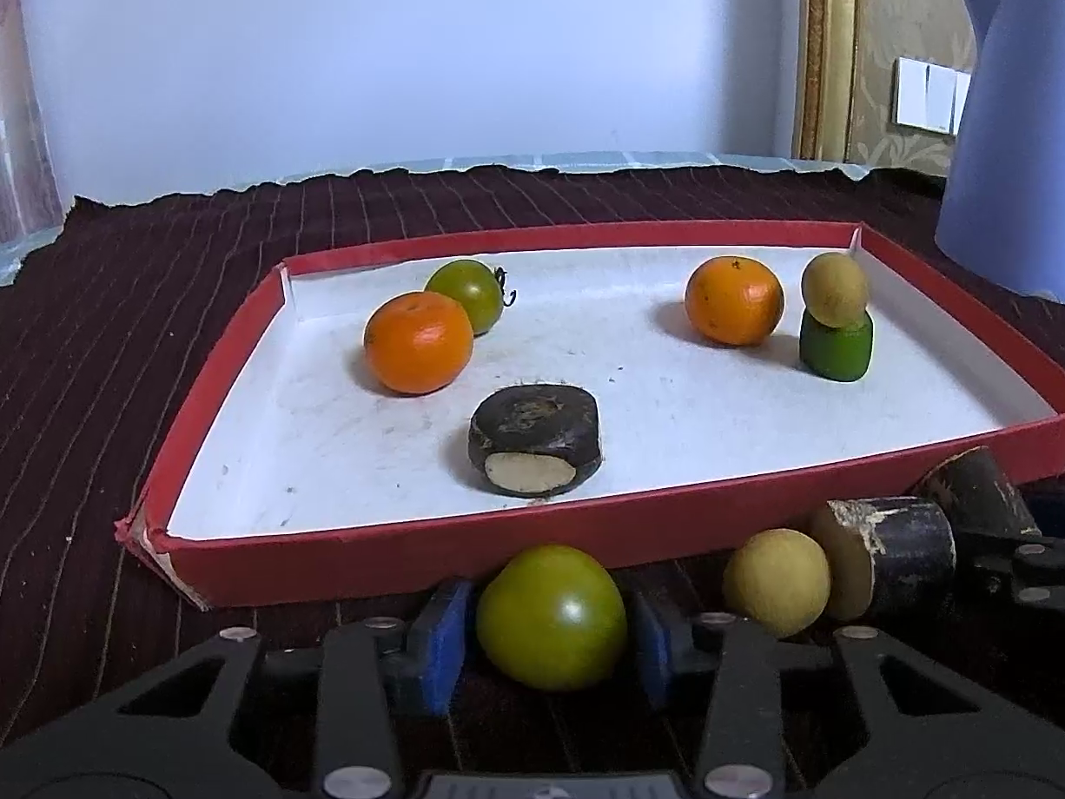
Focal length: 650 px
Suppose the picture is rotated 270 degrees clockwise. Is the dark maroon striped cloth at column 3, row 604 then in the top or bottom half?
bottom
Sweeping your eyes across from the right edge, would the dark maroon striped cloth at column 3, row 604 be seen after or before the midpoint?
after
